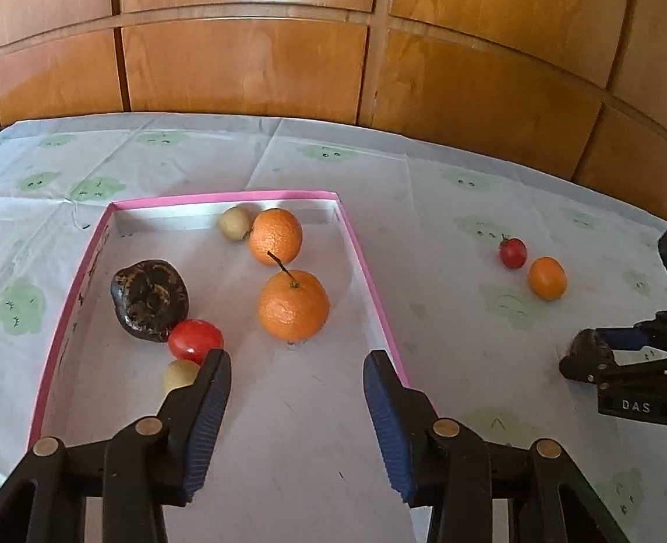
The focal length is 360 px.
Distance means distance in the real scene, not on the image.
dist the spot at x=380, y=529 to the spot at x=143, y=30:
60.4 cm
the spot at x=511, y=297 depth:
27.7 cm
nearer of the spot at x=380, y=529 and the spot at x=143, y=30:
the spot at x=380, y=529
